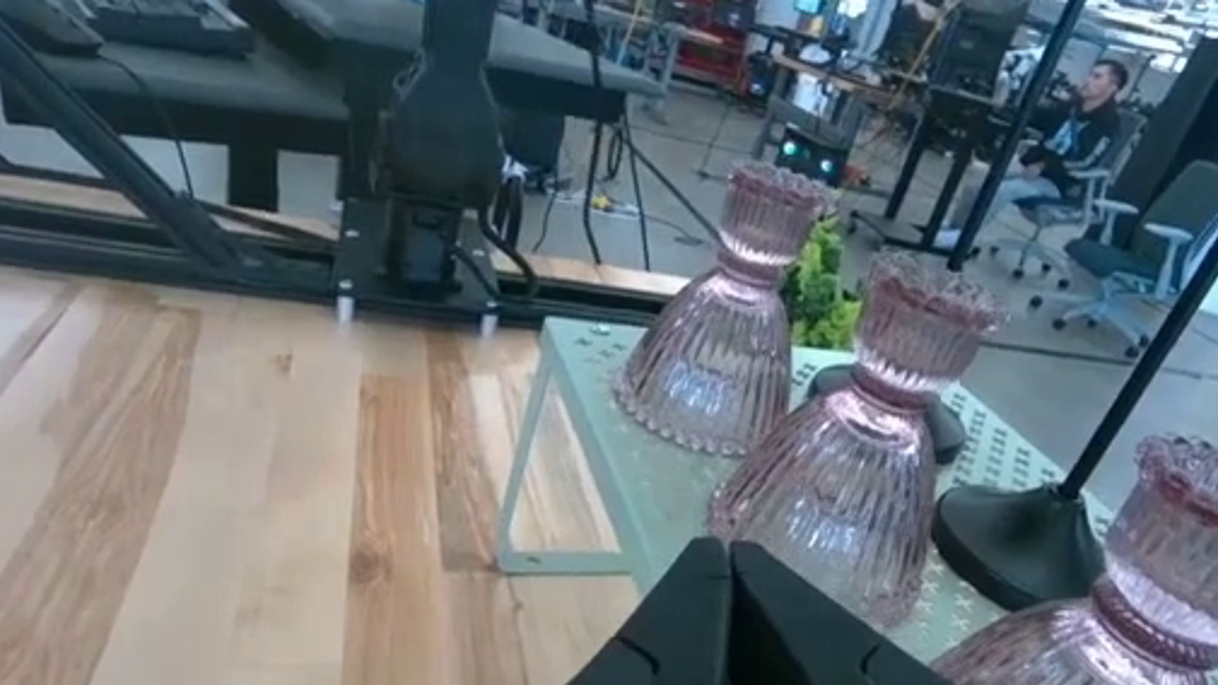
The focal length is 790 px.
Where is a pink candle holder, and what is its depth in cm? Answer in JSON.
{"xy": [703, 387], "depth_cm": 27.6}
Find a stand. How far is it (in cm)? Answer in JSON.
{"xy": [1014, 539], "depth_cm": 25.5}
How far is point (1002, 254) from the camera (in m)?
5.202
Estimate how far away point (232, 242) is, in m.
0.577
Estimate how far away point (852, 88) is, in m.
4.852
